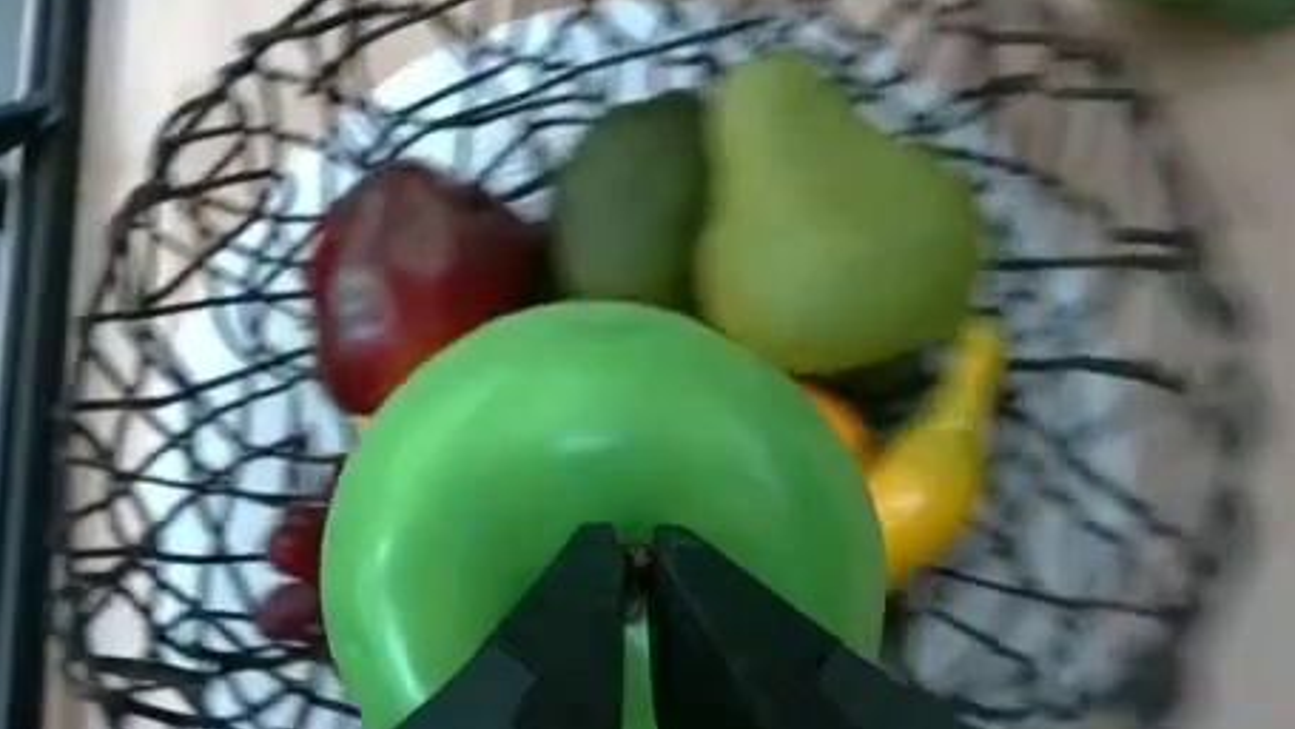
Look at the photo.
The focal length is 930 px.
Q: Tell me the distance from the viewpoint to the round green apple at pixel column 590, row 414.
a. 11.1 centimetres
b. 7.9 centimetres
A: a.
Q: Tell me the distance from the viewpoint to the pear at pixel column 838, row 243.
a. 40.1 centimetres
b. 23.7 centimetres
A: b.
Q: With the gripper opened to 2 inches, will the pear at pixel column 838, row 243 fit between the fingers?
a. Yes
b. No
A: b.
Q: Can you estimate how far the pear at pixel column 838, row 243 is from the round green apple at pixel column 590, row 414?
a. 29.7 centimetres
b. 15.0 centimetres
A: b.
